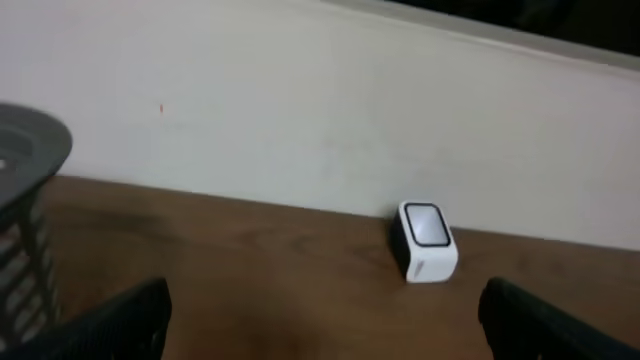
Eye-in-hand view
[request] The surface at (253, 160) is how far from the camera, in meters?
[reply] 0.582 meters
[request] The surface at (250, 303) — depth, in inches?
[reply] 17.8 inches
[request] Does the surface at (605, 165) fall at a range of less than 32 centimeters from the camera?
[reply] no
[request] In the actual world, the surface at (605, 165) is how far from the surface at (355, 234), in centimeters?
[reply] 49.2 centimeters
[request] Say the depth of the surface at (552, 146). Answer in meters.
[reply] 0.582 meters
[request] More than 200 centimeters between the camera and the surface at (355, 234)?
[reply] no
